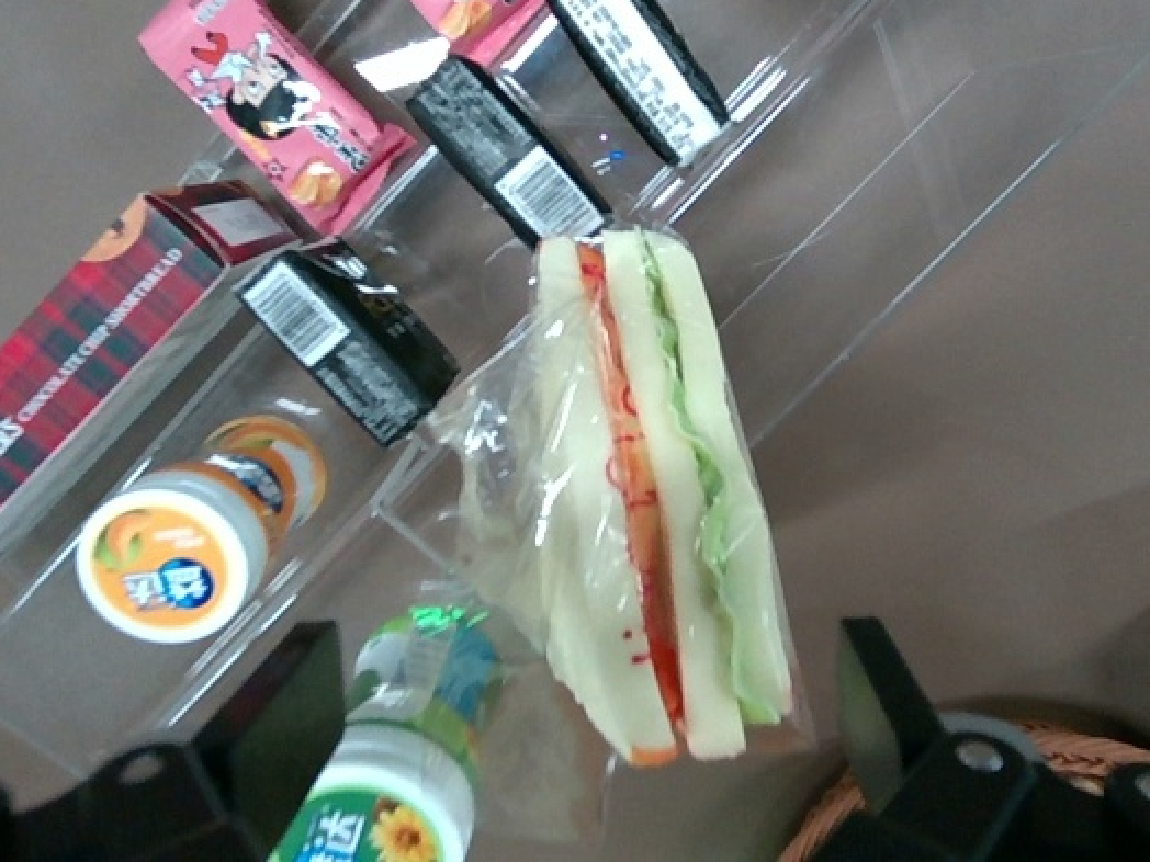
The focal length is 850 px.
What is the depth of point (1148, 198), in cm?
41.7
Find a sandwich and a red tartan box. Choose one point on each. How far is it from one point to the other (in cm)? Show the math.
Sandwich: at (657, 566), depth ≈ 20.9 cm
Red tartan box: at (174, 248), depth ≈ 30.7 cm
Difference across the image ≈ 19.7 cm
Depth difference = 30.7 - 20.9 = 9.8 cm
Distance = √(difference across the image² + depth difference²) = √(19.7² + 9.8²) = 22.0 cm
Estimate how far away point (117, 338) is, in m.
0.314
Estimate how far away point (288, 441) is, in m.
0.332
